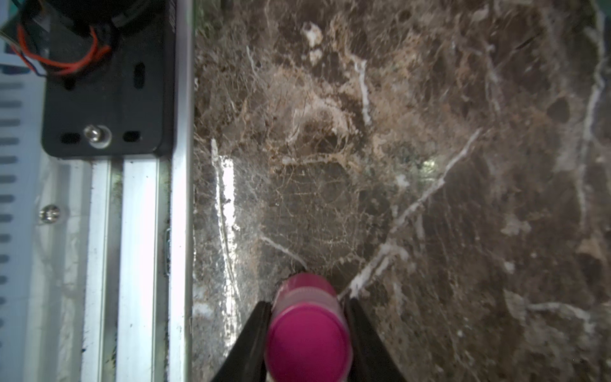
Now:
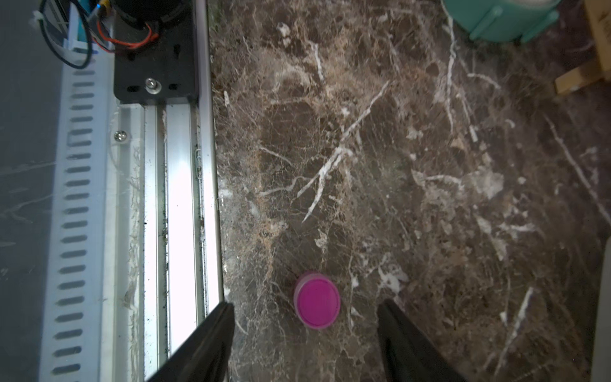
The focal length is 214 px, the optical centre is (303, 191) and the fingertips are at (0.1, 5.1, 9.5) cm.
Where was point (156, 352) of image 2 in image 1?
out of view
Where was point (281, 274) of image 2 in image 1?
out of view
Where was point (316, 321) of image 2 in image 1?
out of view
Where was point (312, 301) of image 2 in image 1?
out of view
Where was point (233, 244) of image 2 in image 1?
out of view
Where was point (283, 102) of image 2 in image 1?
[301, 162]
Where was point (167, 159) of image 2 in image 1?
[121, 246]
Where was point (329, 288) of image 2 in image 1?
out of view
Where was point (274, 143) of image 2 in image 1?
[283, 230]
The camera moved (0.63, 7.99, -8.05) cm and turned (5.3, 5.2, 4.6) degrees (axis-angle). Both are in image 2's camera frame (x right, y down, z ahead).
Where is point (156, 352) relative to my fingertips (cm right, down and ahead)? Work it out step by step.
Match in image 1: out of view, so can't triangulate
Depth ≈ 16.5 cm
Right of the camera ≈ -11.4 cm
Down from the camera ≈ 11.6 cm
Offset = (right, down, depth) - fingertips = (-11.4, 11.6, 16.5) - (0.1, 5.1, 9.5) = (-11.5, 6.5, 7.0) cm
Between the fingers? no
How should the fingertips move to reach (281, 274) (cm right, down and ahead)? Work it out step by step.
Match in image 1: out of view, so can't triangulate
Depth ≈ 18.6 cm
Right of the camera ≈ -1.9 cm
Down from the camera ≈ 6.7 cm
Offset = (right, down, depth) - fingertips = (-1.9, 6.7, 18.6) - (0.1, 5.1, 9.5) = (-2.0, 1.6, 9.1) cm
Between the fingers? no
